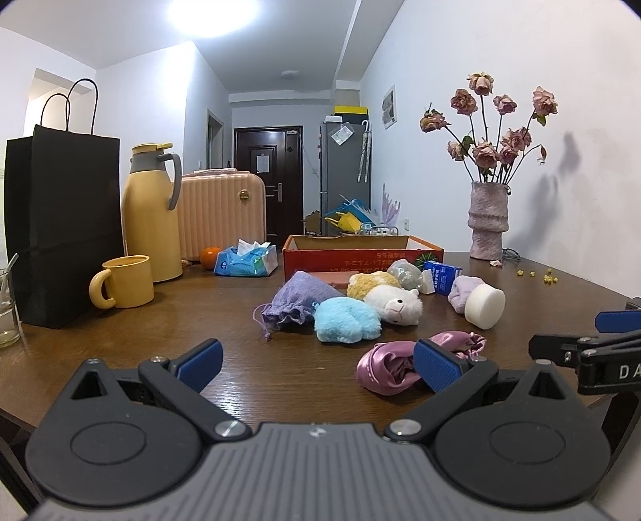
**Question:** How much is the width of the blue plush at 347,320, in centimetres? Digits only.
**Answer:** 8.1

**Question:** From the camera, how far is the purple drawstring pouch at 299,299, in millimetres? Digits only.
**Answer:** 405

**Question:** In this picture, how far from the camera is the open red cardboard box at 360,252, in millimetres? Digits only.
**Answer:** 576

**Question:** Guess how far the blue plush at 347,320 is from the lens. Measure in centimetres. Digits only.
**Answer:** 35.3

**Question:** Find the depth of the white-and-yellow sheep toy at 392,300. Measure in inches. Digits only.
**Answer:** 15.1

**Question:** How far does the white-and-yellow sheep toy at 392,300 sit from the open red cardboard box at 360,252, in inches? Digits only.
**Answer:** 8.1

